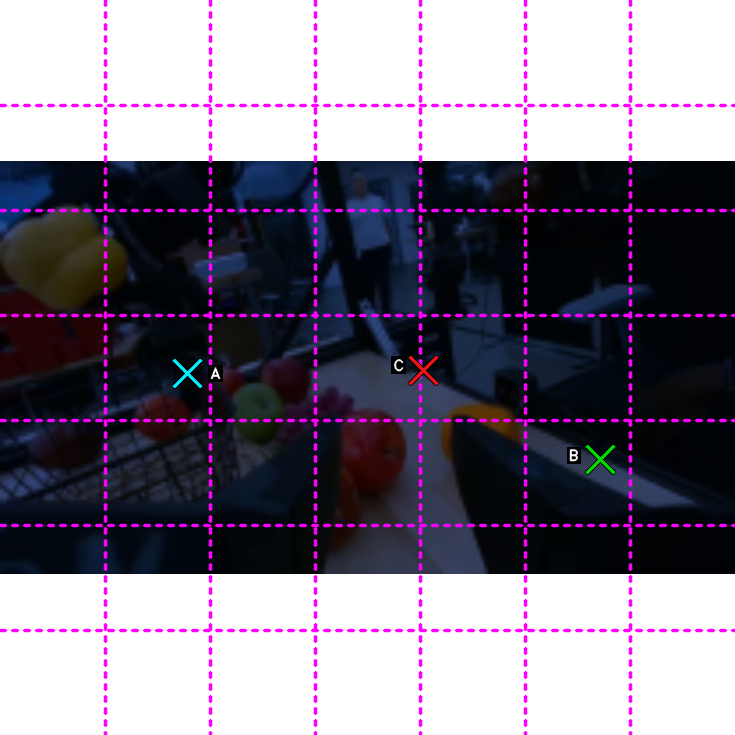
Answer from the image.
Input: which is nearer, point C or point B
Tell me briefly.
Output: Looking at point C and point B, the camera sits closer to point B.
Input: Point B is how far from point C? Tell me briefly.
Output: Measured in 3D, the distance from point C to point B is 0.35 meters.
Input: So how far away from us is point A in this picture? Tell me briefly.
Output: Point A has a depth from the camera of 0.66 meters.
